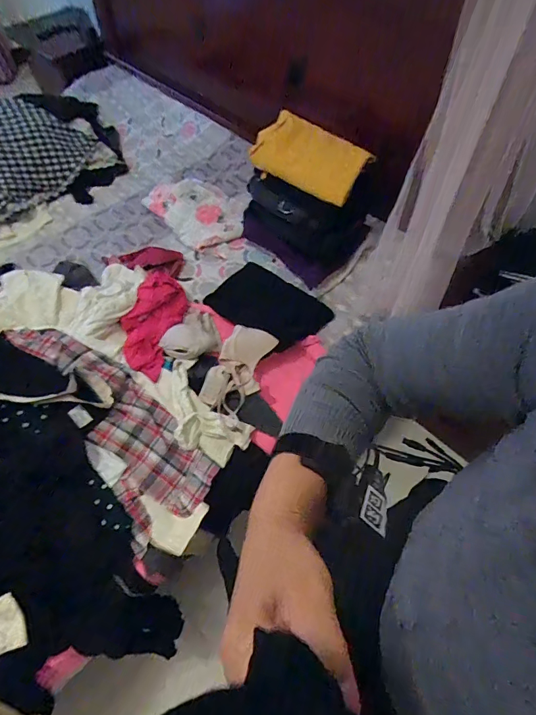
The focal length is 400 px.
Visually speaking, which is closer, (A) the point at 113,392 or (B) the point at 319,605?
(B) the point at 319,605

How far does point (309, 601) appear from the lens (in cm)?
21.1

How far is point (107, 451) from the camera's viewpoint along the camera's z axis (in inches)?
34.87

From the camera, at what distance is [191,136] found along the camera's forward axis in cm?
169.0

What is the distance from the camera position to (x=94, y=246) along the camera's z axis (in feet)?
4.368

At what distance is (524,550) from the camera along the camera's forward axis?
0.180 m

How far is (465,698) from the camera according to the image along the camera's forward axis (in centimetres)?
18.0

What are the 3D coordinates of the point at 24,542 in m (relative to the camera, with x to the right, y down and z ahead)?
(-0.461, 0.350, 0.767)

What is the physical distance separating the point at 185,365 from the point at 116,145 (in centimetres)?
120.4

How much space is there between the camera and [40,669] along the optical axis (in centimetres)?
74.7

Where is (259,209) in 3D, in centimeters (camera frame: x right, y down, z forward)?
(-2.7, -44.3, 121.4)

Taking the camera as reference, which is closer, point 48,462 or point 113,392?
point 48,462

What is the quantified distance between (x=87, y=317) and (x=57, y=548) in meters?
0.539

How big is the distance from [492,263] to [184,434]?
2.802ft

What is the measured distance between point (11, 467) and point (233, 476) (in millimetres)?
442

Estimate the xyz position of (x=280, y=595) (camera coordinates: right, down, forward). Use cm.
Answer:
(0.7, 12.6, 21.4)

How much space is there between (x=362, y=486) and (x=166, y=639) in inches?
34.09

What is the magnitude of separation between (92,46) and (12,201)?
150.5 centimetres

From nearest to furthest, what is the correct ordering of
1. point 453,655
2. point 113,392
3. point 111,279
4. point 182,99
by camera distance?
point 453,655
point 113,392
point 111,279
point 182,99

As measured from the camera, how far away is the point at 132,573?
83.6cm

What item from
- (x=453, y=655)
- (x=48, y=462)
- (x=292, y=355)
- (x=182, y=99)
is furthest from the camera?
(x=182, y=99)

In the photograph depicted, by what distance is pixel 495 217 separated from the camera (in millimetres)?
875

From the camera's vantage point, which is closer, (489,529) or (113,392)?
(489,529)
